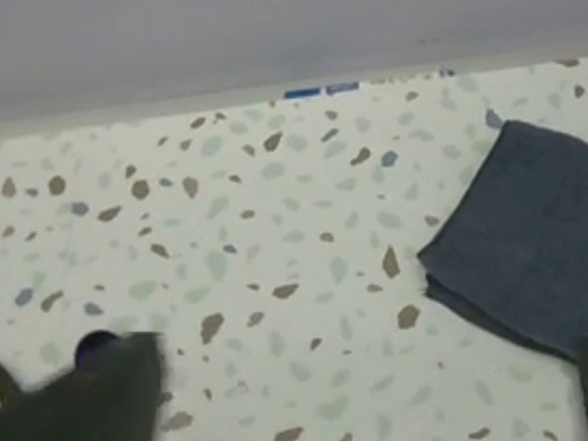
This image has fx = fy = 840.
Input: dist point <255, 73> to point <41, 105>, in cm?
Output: Approximately 18.3 centimetres.
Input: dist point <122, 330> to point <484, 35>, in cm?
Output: Approximately 36.8 centimetres.
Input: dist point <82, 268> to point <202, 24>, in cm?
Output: Approximately 20.9 centimetres.
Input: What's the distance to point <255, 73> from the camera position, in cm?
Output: Maybe 71.5 centimetres.
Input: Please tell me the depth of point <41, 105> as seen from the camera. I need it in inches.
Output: Estimated at 28.9 inches.
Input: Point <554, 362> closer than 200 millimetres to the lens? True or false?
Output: False
